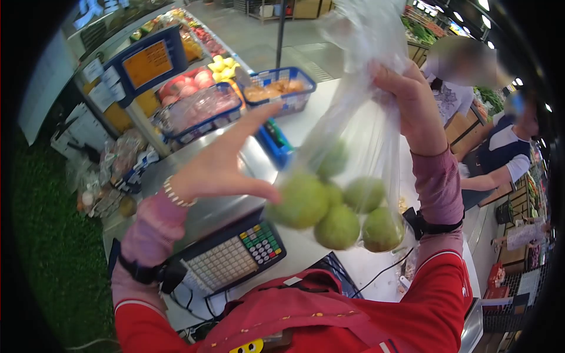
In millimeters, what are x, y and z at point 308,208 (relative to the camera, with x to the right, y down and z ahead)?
(26, 30, 228)

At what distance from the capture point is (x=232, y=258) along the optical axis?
0.40m

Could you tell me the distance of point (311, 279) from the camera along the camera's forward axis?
425 mm

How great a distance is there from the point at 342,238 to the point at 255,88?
2.151ft

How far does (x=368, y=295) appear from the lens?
473 mm

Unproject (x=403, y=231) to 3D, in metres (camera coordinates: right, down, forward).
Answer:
(0.183, 0.073, 0.237)

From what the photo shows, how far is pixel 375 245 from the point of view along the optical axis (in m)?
0.24

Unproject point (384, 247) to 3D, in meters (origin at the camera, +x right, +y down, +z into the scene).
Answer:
(0.150, 0.096, 0.238)

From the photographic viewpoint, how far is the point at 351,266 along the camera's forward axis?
518 mm

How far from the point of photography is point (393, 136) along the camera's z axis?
0.19 metres

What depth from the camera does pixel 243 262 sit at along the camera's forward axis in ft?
1.38

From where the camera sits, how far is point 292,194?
0.758ft

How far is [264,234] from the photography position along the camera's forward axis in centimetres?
42.7
